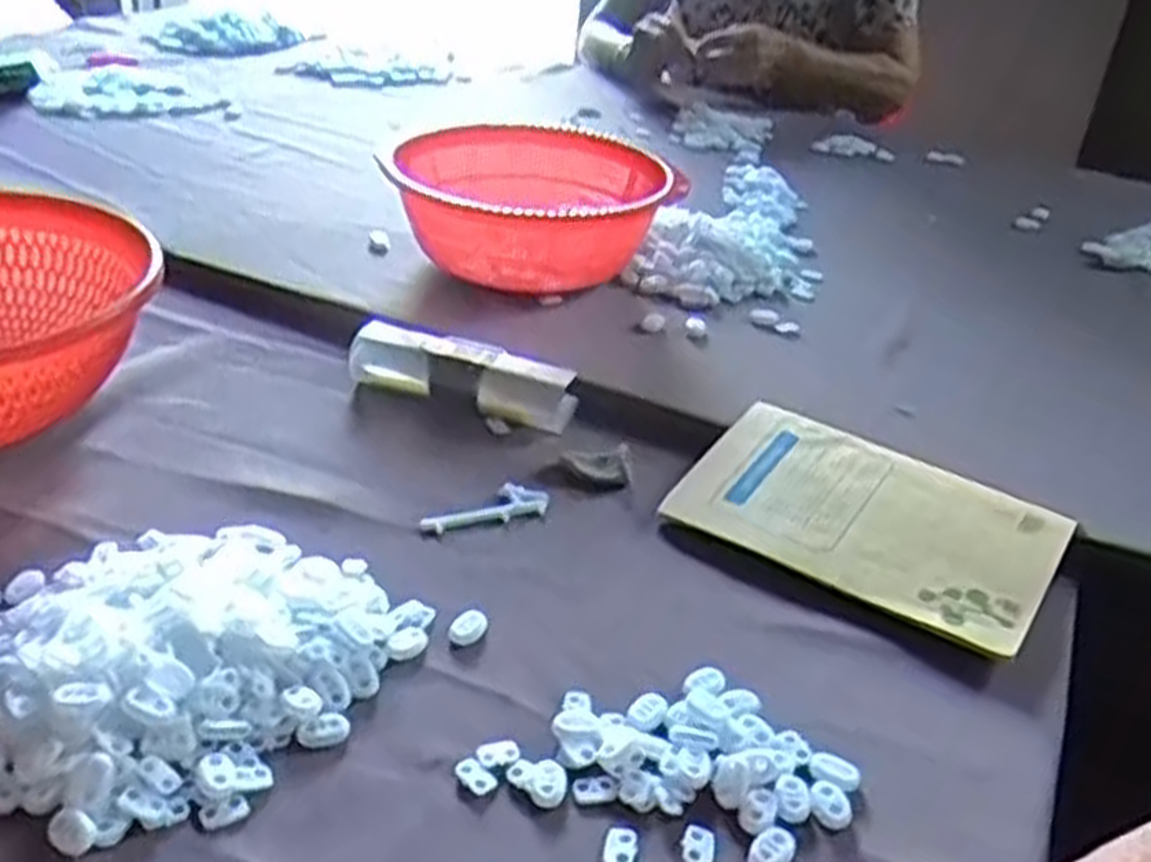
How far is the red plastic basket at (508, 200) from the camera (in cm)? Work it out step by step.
Endpoints: (386, 180), (679, 180)
Actual size ≈ 23.9 cm
Size in the image = 679 - 386 = 293 px
Focal length ≈ 1090 px
Depth = focal length * actual size / size in the image = 1090 * 23.9 / 293 = 88.9 cm
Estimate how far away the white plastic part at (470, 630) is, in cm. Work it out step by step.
Endpoints: (448, 628), (488, 627)
Actual size ≈ 2.0 cm
Size in the image = sqrt((488 - 448)^2 + (628 - 627)^2) = 40 px
Depth = focal length * actual size / size in the image = 1090 * 2.0 / 40 = 54.5 cm
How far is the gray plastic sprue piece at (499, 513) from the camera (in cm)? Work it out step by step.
Endpoints: (418, 524), (549, 497)
Actual size ≈ 7.8 cm
Size in the image = sqrt((549 - 418)^2 + (524 - 497)^2) = 134 px
Depth = focal length * actual size / size in the image = 1090 * 7.8 / 134 = 63.4 cm
